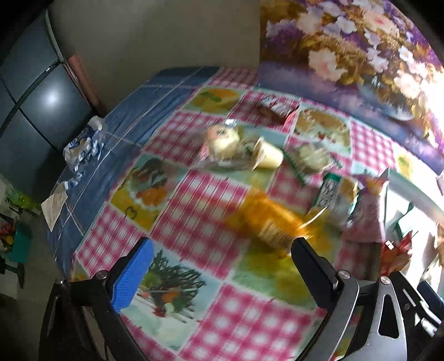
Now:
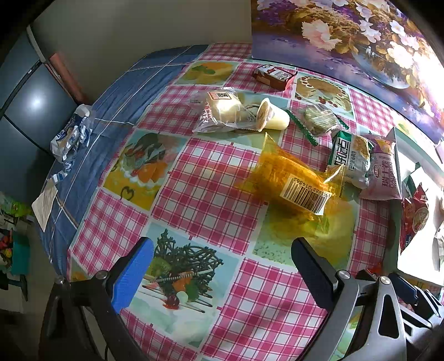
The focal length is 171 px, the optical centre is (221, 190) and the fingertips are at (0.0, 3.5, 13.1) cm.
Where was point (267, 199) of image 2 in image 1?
[250, 234]
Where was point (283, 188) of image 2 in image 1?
[262, 230]
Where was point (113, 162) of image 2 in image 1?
[120, 181]
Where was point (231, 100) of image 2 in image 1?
[228, 138]
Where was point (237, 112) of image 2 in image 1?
[234, 150]
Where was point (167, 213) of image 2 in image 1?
[164, 236]
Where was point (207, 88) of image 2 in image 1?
[211, 118]
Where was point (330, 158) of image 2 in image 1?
[315, 200]
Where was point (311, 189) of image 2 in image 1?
[286, 233]
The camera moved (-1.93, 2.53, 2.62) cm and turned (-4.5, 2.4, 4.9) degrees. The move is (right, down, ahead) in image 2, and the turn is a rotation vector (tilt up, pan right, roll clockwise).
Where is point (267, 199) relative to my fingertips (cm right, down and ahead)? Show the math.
In image 1: (250, 234)
Lens distortion: small
Without the rotation = (250, 234) rotated by (4.5, -2.4, -4.9) degrees = (245, 217)
Shift in x = 245 - 267 = -22 px
Pixels from centre = 245 - 221 = 24 px
Depth = (focal length * move right - pixels from centre * move ahead) / shift = (171 * (-1.93) - 24 * 2.62) / (-22) = (-330.03 - 62.88) / (-22) = -392.91 / (-22) = 17.9 cm
Right of the camera ~ 5.0 cm
Down from the camera ~ 0.9 cm
From the fingertips = (right, down, depth) - fingertips = (5.0, 0.9, 17.9) - (0.0, 3.5, 13.1) = (5.0, -2.6, 4.8) cm
Between the fingers? no
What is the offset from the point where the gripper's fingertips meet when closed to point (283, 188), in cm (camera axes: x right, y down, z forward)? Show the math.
In image 1: (262, 230)
Lens distortion: too large to triangulate
Estimated depth ~ 14.9 cm
Right of the camera ~ 5.7 cm
Down from the camera ~ -0.2 cm
From the fingertips = (right, down, depth) - fingertips = (5.7, -0.2, 14.9) - (0.0, 3.5, 13.1) = (5.7, -3.7, 1.8) cm
Between the fingers? no
